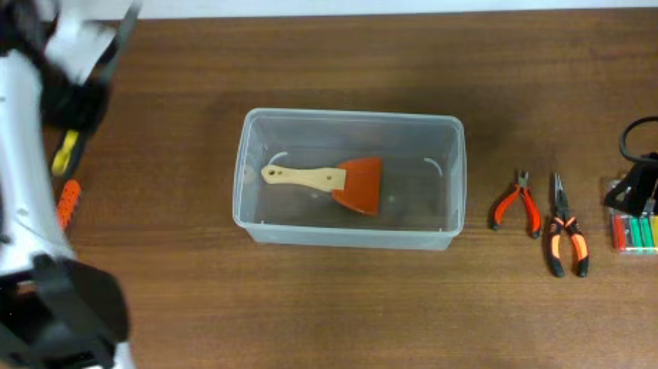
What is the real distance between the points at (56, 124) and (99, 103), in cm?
5.3
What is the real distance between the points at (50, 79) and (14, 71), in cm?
10.9
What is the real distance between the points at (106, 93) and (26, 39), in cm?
16.6
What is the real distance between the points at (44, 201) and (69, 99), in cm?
20.1
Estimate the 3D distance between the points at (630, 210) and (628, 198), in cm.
1.2
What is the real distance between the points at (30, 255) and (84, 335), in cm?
8.7
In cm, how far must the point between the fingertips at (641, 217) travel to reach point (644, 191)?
10.0
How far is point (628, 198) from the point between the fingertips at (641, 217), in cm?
10.2
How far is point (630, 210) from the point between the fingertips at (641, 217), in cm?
10.3
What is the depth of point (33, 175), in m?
0.500
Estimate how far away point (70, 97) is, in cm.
66.9
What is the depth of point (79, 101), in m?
0.691
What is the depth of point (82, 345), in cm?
53.3
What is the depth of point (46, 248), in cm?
48.0
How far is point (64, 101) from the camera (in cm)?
66.4
